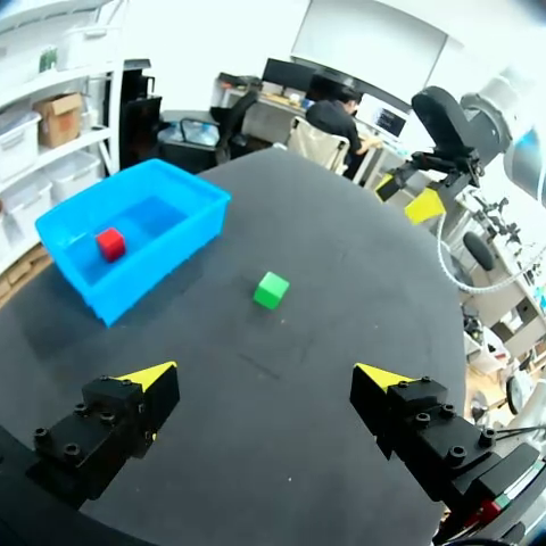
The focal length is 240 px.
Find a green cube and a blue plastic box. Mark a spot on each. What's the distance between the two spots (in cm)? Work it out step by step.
Green cube: pixel (273, 287), depth ≈ 28.7 cm
Blue plastic box: pixel (167, 213), depth ≈ 35.9 cm
Offset across the image ≈ 20.5 cm
Depth offset = 35.9 − 28.7 = 7.2 cm
Straight-line distance = √(offset across the image² + depth offset²) = √(20.5² + 7.2²) = 21.7 cm
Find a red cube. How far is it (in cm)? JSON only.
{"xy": [112, 243], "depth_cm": 25.3}
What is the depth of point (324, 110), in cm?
151.5
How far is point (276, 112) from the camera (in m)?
2.475
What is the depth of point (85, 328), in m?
0.208
